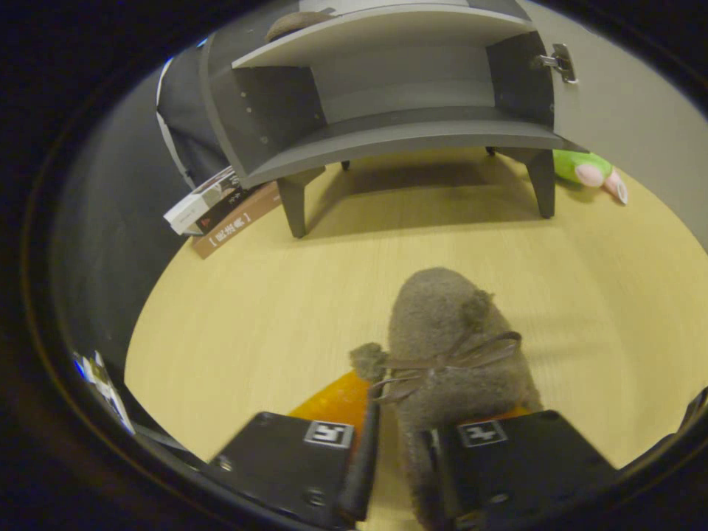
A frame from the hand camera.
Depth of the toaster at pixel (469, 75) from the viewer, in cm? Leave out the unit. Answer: Not in this picture
How much distance lies between the spot at pixel (536, 152) and the grey shoe cabinet at pixel (397, 133), point to point, in cm? Leave out the unit. Answer: 15.9
